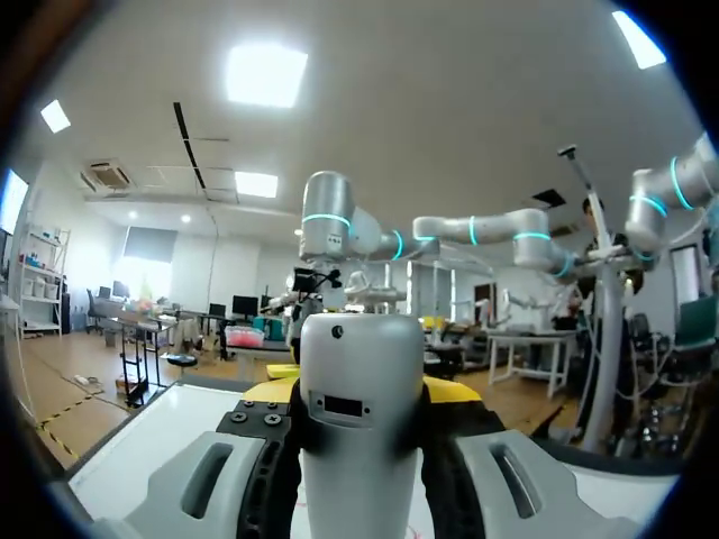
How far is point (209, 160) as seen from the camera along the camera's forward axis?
216.8 cm

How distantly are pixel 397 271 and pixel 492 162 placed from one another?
332.1cm

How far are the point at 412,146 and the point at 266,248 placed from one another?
3.783 m

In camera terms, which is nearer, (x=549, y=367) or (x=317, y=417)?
(x=317, y=417)

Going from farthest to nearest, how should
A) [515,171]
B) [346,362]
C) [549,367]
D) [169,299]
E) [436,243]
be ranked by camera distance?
[169,299], [549,367], [515,171], [436,243], [346,362]

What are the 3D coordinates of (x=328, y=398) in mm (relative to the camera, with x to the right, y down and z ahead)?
(-13, 42, 75)

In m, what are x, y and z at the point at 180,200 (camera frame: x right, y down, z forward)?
(-3.051, -1.281, 2.897)

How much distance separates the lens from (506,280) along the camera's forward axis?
16.743ft

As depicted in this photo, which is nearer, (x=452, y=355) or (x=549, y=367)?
(x=452, y=355)

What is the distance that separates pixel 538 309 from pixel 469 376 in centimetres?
161.5

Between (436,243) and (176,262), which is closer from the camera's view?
(436,243)

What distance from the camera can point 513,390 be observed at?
245.1cm

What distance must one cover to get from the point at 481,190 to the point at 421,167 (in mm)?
944

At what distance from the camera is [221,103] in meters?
1.386

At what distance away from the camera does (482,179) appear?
2509 mm

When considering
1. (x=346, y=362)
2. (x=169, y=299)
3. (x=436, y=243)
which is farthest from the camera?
(x=169, y=299)

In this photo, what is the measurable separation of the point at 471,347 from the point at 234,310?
4802 mm

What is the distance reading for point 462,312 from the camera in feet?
17.053

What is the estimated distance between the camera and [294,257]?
199.11 inches

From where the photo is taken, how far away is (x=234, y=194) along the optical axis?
122.75 inches

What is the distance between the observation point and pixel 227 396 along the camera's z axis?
1.395 feet

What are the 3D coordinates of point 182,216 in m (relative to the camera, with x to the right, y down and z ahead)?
(-3.412, -1.156, 3.375)

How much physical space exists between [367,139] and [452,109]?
89.9 centimetres
